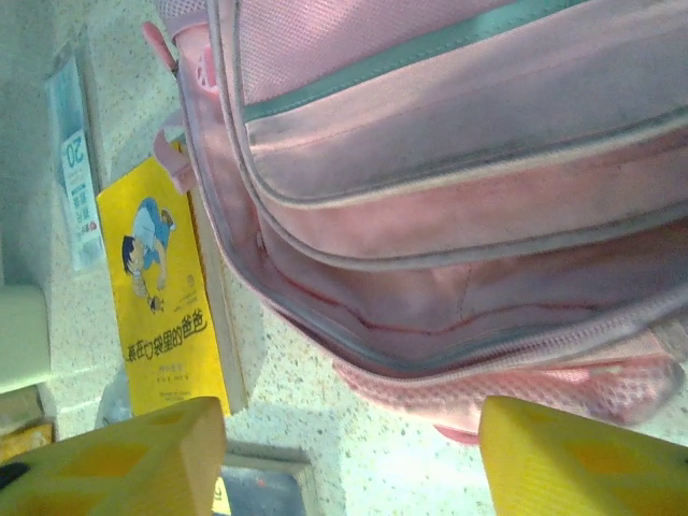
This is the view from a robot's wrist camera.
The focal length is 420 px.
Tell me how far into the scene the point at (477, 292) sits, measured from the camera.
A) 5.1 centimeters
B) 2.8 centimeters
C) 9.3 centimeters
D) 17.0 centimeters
D
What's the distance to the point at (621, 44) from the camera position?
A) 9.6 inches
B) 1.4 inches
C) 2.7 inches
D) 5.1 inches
D
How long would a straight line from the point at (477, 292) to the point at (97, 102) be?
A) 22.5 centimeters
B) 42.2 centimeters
B
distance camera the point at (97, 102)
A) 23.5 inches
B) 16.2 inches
B
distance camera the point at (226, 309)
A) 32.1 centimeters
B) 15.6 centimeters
A
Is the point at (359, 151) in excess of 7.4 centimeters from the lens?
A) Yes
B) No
A
